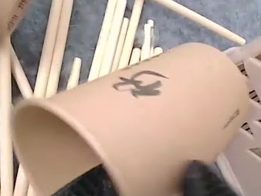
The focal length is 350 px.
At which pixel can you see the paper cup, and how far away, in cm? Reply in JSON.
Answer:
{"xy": [139, 122], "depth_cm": 12.2}

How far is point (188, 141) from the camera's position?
134 mm

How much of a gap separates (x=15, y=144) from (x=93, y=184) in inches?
1.93

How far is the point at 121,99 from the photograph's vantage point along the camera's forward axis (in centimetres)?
12.7

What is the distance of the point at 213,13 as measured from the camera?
250 millimetres

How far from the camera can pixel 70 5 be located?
0.196 meters

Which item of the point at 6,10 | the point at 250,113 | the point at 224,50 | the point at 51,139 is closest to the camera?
the point at 6,10

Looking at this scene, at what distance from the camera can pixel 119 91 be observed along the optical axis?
0.130 meters

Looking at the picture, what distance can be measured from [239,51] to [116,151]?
101 mm

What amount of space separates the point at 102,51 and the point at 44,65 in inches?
1.40

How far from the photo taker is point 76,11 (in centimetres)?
20.3

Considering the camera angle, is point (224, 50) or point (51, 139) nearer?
point (51, 139)

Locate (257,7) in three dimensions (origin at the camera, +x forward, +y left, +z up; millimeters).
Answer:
(273, -99, 71)

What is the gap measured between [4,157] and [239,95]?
114 millimetres

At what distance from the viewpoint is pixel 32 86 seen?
0.597 feet

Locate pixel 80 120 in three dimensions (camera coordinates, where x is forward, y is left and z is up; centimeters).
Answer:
(11.4, 1.6, -0.7)

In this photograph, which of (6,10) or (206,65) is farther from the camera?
(206,65)

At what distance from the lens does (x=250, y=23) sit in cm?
26.5
